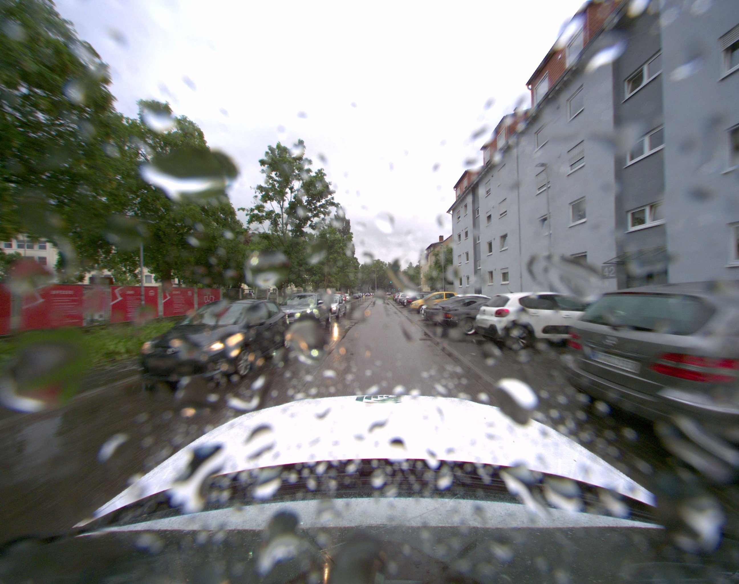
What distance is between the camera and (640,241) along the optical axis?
11127 millimetres

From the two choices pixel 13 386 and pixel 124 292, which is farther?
pixel 124 292

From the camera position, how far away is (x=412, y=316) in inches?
701

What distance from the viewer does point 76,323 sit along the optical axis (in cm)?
953

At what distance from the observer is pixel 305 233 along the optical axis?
1864cm

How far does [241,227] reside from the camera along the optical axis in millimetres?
15635

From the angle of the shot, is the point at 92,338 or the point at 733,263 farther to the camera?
the point at 733,263

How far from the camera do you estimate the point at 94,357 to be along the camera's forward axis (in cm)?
637

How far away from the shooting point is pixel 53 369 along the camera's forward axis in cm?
551

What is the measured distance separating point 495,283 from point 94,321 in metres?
25.4

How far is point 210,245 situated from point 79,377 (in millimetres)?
11617

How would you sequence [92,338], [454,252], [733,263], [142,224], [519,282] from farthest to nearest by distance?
1. [454,252]
2. [519,282]
3. [142,224]
4. [733,263]
5. [92,338]

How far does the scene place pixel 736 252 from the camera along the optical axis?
9.50 meters

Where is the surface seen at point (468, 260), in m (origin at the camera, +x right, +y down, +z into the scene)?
(10.82, -3.43, 31.86)

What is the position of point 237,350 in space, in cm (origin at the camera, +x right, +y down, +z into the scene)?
(-248, 107, 498)

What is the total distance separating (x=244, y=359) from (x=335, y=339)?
4.18 meters

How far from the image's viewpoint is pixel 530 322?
7003 millimetres

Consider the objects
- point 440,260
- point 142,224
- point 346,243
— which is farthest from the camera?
point 440,260

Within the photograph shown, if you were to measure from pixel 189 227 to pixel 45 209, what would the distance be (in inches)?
291

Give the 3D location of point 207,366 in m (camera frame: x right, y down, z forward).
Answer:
(-2.77, 1.24, 4.59)

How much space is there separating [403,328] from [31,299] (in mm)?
12218

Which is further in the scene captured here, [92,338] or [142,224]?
[142,224]

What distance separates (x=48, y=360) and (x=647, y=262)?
1841 centimetres
